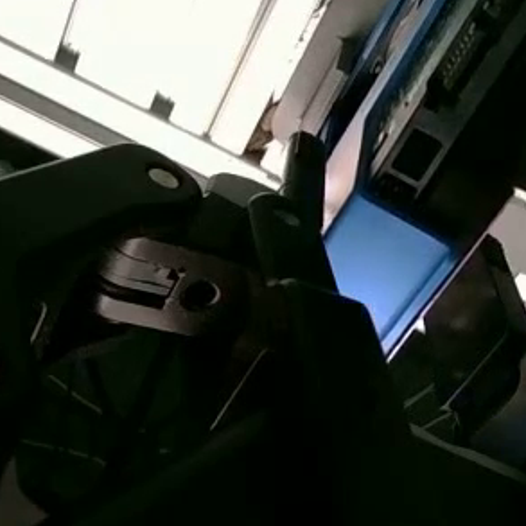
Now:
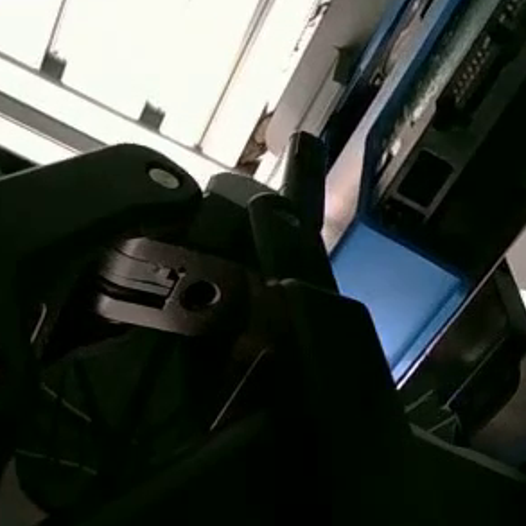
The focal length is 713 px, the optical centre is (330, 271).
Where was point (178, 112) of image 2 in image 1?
[187, 102]
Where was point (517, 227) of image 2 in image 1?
[503, 199]
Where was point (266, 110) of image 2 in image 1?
[272, 99]
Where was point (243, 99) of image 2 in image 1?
[250, 88]
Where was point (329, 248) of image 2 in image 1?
[328, 227]
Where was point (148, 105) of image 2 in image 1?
[158, 95]
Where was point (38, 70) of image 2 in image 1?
[53, 62]
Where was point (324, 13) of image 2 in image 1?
[328, 4]
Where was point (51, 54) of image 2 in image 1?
[64, 47]
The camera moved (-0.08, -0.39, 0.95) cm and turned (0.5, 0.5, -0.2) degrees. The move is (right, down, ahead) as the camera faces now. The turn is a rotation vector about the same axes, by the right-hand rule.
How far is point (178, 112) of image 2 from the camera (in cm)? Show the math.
Match in image 1: (187, 102)
Lens distortion: small
Corrected for the turn = (187, 102) rotated by (-0.5, -0.5, 0.2) degrees = (181, 108)
Disparity in y = 108 − 112 = -4 px, too small to triangulate
Depth ≈ 26.7 cm
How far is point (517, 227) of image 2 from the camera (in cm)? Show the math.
Match in image 1: (503, 199)
Lens distortion: small
Corrected for the turn = (503, 199) rotated by (-0.5, -0.5, 0.2) degrees = (497, 206)
Disparity in y = 206 − 227 = -21 px
Pixels from centre = 206 − 271 = -65 px
Depth = (focal length × move down − pixels from centre × move ahead) ÷ disparity = (713 × (-0.39) − (-65) × 0.95) ÷ (-21) = (-278.07 − (-61.75)) ÷ (-21) = -216.32 ÷ (-21) = 10.3 cm
